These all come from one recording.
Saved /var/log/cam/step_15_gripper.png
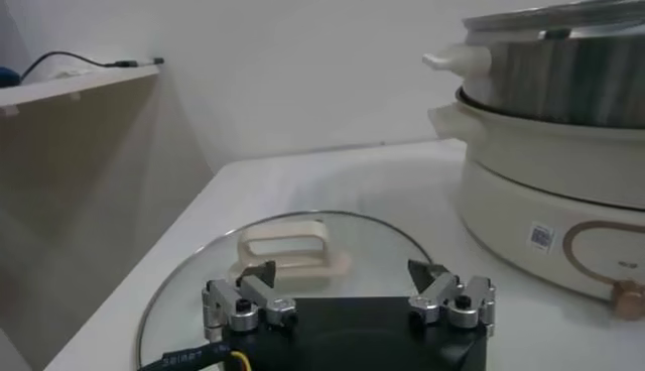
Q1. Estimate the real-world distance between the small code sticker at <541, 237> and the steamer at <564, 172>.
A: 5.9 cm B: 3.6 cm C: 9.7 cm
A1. A

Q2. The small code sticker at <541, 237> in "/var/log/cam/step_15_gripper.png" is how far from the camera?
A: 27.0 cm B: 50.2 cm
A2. A

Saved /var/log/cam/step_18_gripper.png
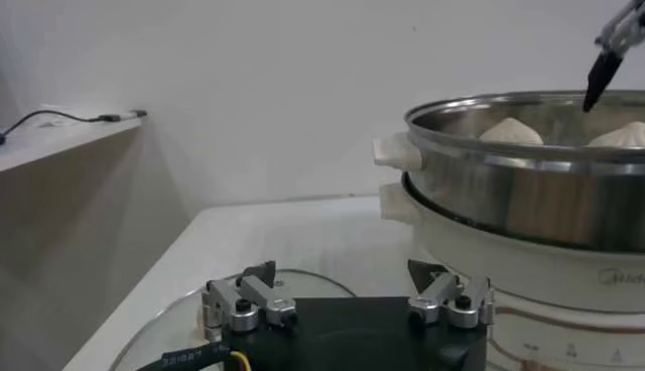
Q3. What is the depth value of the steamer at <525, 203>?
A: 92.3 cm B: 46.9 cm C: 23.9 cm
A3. C

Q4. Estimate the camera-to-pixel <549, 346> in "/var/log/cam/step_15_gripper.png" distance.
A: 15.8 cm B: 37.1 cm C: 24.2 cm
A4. C

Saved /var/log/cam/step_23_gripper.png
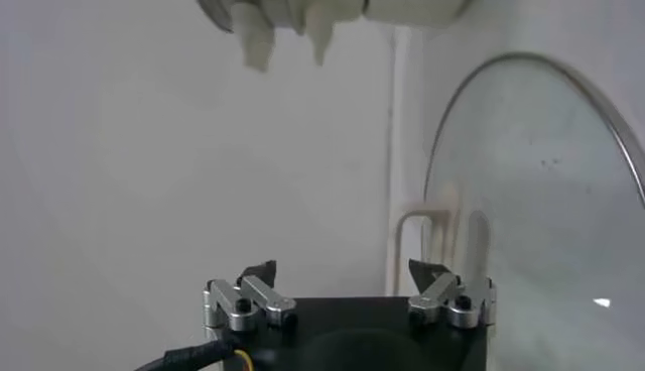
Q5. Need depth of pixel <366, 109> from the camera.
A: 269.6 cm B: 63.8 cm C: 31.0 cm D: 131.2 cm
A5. B

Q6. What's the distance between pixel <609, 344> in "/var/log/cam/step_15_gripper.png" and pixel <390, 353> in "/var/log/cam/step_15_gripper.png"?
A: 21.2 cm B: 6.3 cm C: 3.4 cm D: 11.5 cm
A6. A

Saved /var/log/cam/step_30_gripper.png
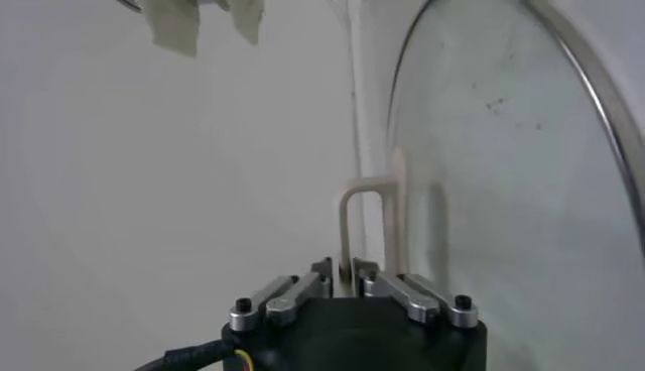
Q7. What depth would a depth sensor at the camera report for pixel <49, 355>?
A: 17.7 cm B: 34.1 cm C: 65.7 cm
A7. C

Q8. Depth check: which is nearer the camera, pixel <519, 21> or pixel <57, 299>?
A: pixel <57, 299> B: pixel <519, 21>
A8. B

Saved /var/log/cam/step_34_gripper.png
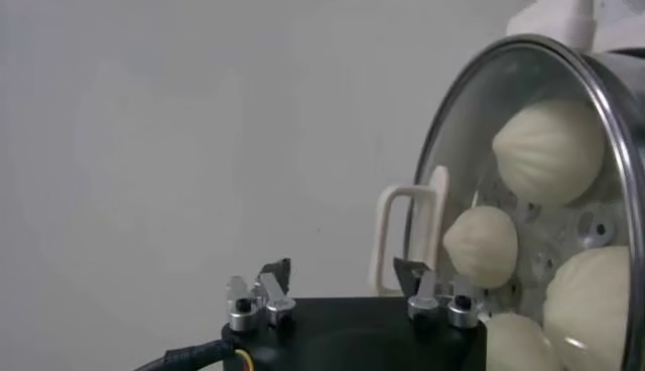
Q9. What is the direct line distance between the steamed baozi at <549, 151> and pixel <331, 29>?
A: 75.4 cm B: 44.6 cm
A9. B

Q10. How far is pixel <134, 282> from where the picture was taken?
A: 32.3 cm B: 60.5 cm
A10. B

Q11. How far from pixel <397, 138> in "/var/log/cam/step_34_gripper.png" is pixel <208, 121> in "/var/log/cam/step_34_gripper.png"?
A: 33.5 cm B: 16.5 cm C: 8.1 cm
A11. A

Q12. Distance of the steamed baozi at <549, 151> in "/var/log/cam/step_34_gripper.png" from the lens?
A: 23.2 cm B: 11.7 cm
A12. A

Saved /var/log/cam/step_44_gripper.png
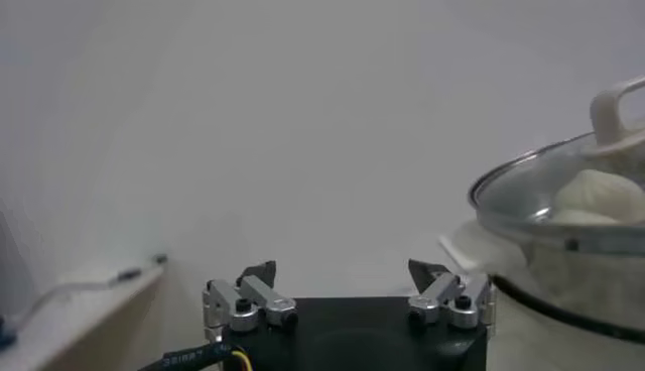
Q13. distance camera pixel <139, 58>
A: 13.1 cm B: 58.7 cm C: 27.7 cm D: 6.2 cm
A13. B

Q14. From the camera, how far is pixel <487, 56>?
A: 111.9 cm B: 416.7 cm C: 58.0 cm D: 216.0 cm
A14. C

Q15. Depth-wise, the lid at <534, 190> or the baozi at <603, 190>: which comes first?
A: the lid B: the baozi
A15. B

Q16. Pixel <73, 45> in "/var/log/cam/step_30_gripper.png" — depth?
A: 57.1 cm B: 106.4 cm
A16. A

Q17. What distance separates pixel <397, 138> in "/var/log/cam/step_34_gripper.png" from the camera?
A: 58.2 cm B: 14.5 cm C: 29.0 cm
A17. A

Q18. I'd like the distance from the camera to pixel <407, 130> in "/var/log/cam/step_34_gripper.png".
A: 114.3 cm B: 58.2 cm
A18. B

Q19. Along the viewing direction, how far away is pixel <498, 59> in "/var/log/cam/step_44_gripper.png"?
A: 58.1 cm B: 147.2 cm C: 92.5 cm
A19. A

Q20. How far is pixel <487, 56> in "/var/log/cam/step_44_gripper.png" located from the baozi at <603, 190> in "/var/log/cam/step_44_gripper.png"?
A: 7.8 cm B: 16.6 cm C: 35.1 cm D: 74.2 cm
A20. C

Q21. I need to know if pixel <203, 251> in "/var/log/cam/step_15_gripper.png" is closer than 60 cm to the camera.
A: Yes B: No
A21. A

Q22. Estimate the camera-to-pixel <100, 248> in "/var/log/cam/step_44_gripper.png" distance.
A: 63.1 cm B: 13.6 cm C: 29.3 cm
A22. A

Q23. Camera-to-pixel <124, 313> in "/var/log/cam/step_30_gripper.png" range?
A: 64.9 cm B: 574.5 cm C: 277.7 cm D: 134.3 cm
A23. A

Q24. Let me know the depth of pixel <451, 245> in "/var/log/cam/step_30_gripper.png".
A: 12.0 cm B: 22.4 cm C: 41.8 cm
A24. B

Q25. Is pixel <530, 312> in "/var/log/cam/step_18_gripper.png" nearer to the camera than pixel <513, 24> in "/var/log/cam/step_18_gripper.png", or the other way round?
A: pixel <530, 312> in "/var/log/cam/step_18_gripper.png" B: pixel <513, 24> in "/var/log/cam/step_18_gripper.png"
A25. A

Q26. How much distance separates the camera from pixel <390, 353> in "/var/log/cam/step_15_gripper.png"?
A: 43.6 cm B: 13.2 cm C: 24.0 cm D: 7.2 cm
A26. B

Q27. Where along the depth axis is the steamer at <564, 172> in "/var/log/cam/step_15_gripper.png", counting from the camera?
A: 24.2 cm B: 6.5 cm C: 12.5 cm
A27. A

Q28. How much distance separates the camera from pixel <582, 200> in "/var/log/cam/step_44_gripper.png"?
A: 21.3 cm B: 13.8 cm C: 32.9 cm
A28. C

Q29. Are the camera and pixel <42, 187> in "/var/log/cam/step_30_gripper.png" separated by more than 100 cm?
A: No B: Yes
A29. A

